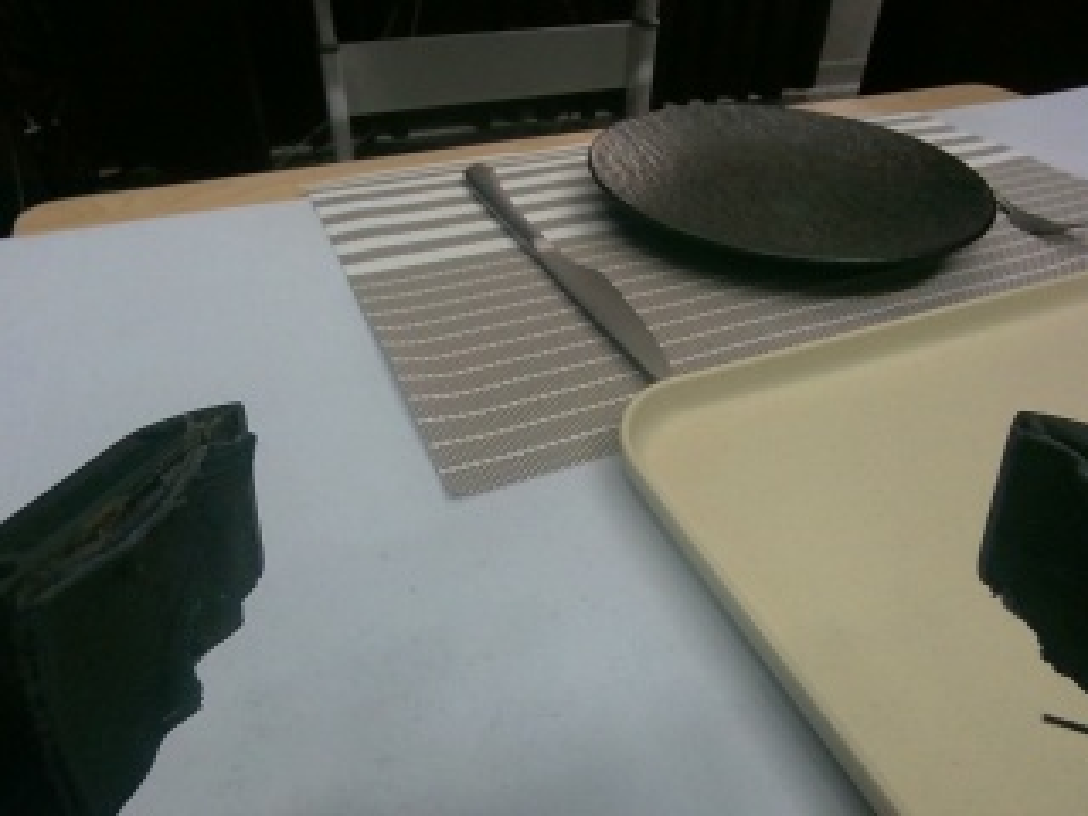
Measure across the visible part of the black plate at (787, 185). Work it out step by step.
Actual size ~ 20.3 cm
Edge pixels: (589, 154), (992, 217)
Size in the image = sqrt((992 - 589)**2 + (217 - 154)**2) = 408 px
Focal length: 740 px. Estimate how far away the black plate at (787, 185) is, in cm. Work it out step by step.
Depth = focal length * actual size / size in the image = 740 * 20.3 / 408 = 36.8 cm
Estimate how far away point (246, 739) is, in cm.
16.9
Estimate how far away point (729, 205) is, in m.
0.39
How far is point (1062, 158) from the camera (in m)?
0.49
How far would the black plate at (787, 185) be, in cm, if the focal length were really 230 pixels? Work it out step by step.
Depth = focal length * actual size / size in the image = 230 * 20.3 / 408 = 11.4 cm
